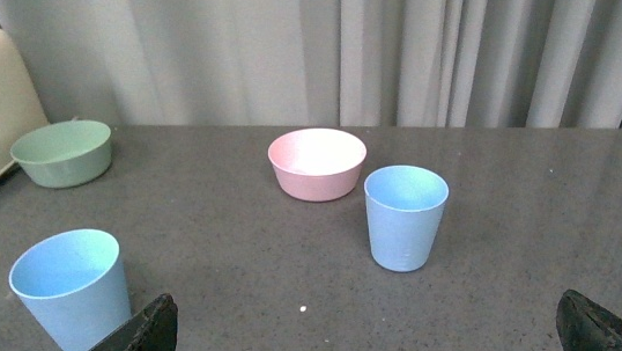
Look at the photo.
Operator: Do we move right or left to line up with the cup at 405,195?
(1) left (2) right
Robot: 2
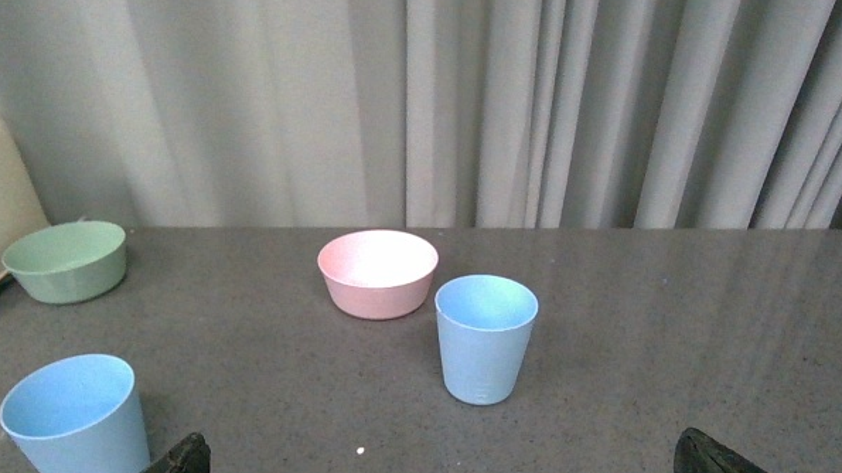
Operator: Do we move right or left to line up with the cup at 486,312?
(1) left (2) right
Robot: 2
